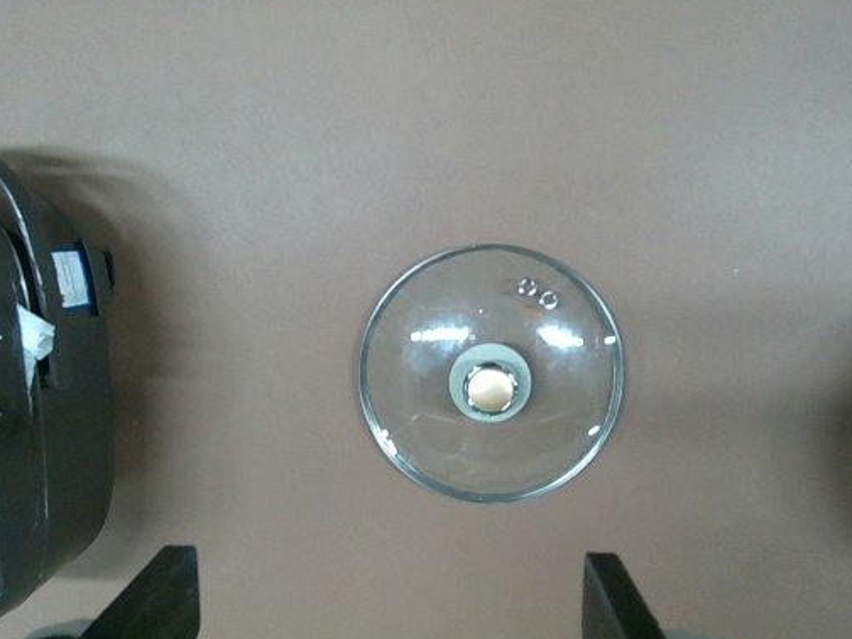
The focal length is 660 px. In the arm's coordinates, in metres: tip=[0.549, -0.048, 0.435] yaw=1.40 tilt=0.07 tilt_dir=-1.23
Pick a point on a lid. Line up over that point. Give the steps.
Lid: pixel (428, 327)
Where the gripper would land: (452, 348)
Error right in the picture ≈ -0.022 m
Error up in the picture ≈ 0.020 m
Picture right, in the arm's axes = (cos(yaw), sin(yaw)) = (cos(1.40), sin(1.40)) = (0.170, 0.985)
Picture up, in the arm's axes = (-sin(yaw), cos(yaw)) = (-0.985, 0.170)
Move = error right · picture right + error up · picture up = -0.022 · (0.170, 0.985) + 0.020 · (-0.985, 0.170) = (-0.023, -0.018) m
Goal = tip + move = (0.549, -0.048) + (-0.023, -0.018) = (0.526, -0.066) m
Length of the move = √((-0.023)² + (-0.018)²) = 0.029 m
Lined up before the move (within 0.02 m)? 0.029 ≥ 0.02, so no
